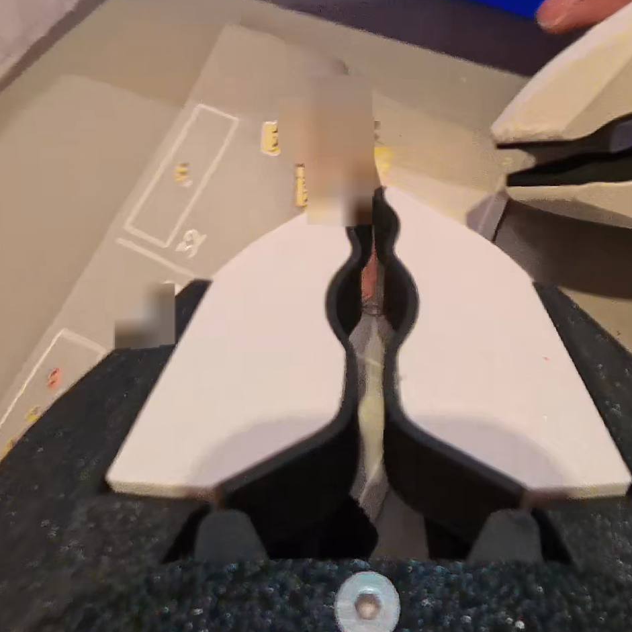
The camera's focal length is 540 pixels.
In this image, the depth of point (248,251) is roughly 10.3 cm.
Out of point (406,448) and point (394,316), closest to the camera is point (406,448).
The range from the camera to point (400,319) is 9.8 cm.
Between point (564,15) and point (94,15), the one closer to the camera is point (564,15).
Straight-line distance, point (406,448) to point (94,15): 22.7 cm.
